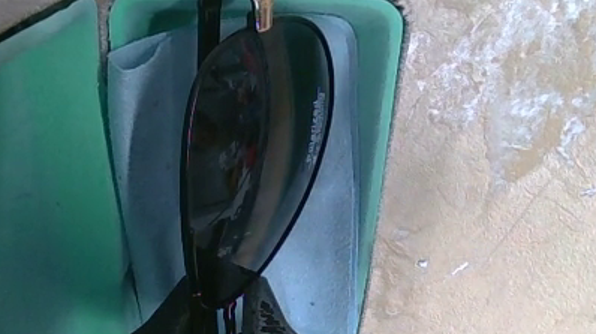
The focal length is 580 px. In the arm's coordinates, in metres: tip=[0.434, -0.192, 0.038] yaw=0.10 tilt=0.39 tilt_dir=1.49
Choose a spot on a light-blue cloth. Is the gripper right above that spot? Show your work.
Light-blue cloth: pixel (324, 262)
Going straight down, the gripper lands at: (225, 291)
Error right in the picture: about 0.027 m
Error up in the picture: about 0.001 m
Picture right, in the arm's axes = (cos(yaw), sin(yaw)) = (cos(0.10), sin(0.10)) = (0.995, 0.100)
Picture up, in the arm's axes = (-sin(yaw), cos(yaw)) = (-0.100, 0.995)
Move = error right * picture right + error up * picture up = 0.027 * (0.995, 0.100) + 0.001 * (-0.100, 0.995) = (0.027, 0.004) m
Target = tip + move = (0.434, -0.192) + (0.027, 0.004) = (0.461, -0.188) m
Length of the move = sqrt(0.027^2 + 0.004^2) = 0.027 m
Lined up (within 0.02 m)? 0.027 >= 0.02, so no
